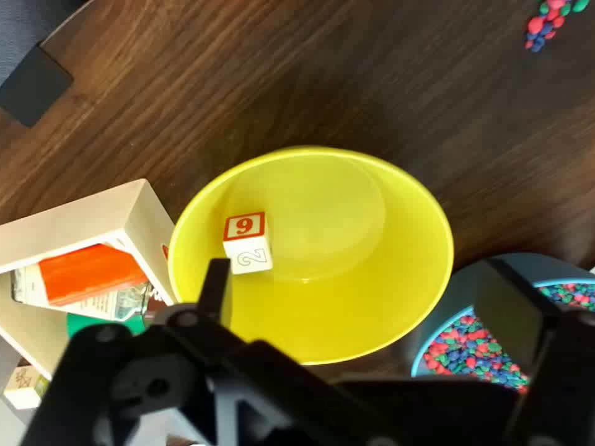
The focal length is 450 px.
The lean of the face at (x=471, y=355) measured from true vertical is 84 degrees.
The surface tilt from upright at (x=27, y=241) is 0 degrees.
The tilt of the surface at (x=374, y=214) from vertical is 77 degrees.
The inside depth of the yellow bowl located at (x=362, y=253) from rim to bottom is 0.063 m.
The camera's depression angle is 54 degrees.
